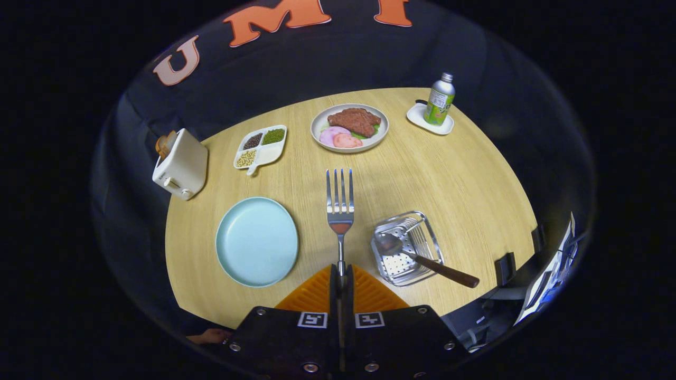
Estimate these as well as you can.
How far from the camera would you say the round light blue plate at (257,241) is? (in inches) Number only.
12.7
depth from camera for the round pale wooden table at (465,179)
(in inches) Number only.
12.9
Say the depth of the surface at (395,93). (in inches) Number only.
20.3
